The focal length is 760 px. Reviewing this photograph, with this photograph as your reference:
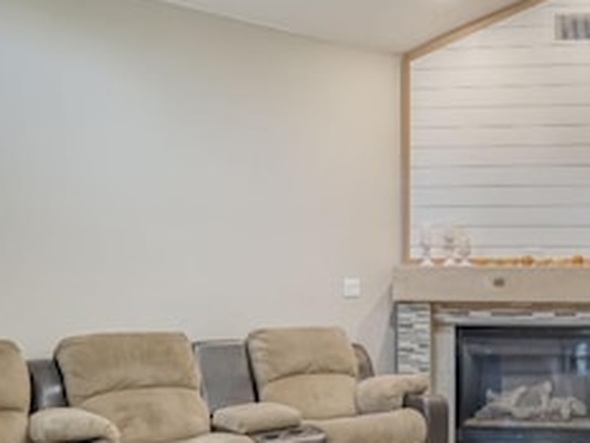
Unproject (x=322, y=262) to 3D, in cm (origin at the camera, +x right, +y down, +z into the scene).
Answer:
(22, 28, 535)

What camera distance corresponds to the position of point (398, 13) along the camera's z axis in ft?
17.2

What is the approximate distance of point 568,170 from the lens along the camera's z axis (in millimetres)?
5163

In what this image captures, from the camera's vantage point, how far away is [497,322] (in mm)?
5162

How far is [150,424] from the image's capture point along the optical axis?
3.89 m

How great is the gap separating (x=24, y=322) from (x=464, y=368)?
9.14ft

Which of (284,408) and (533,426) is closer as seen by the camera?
(284,408)

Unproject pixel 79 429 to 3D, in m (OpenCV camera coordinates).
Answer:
(-0.84, 0.86, 3.38)

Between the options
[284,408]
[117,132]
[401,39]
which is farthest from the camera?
[401,39]

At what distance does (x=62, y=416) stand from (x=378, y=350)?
2606 mm

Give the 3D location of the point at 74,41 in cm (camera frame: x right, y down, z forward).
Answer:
(-111, -95, 457)

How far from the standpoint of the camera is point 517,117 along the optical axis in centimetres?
536

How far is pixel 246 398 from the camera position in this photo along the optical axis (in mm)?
4413

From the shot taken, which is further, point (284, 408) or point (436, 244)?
point (436, 244)

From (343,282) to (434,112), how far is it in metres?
1.44

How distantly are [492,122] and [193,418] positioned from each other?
2.95 m

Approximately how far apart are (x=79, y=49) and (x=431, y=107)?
2379 mm

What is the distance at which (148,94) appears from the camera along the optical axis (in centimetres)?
478

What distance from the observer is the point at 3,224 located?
14.2 ft

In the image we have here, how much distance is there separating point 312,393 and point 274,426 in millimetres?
720

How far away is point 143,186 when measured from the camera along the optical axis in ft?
15.5

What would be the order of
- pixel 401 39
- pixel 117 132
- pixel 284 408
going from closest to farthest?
pixel 284 408
pixel 117 132
pixel 401 39
